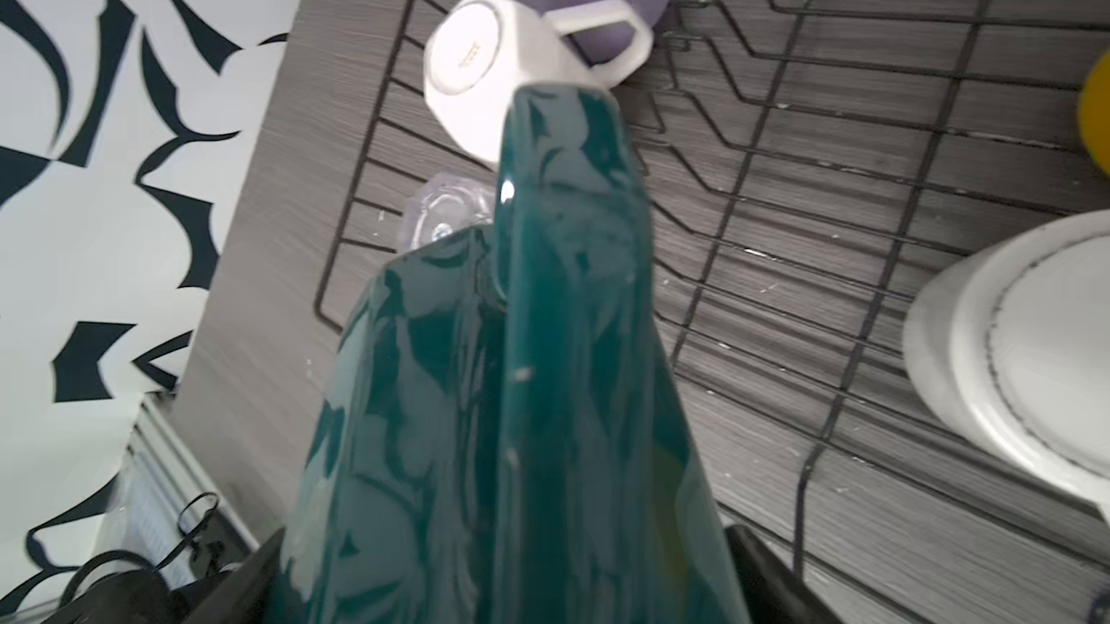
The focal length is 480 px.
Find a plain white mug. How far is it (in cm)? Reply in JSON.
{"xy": [494, 47], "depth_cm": 22.0}
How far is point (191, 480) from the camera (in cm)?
54.8
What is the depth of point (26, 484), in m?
0.564
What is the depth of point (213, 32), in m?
0.537
